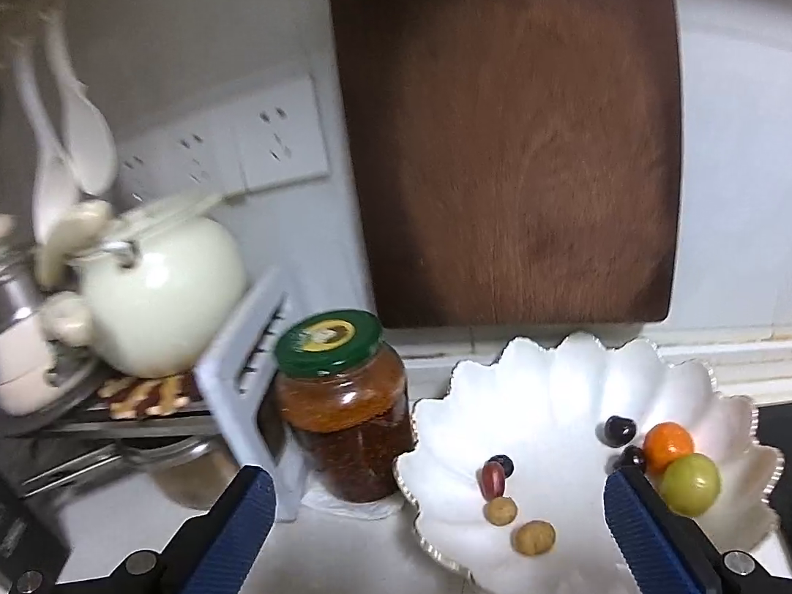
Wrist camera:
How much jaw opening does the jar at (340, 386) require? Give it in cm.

Around 9.3 cm.

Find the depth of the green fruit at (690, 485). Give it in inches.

Around 10.8 in.

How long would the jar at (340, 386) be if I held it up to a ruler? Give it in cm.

Around 15.0 cm.

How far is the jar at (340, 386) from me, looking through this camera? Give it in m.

Around 0.302 m.

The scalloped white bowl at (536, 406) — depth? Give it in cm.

Around 40.5 cm.

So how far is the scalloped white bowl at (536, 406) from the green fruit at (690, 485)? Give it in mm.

Around 164 mm.

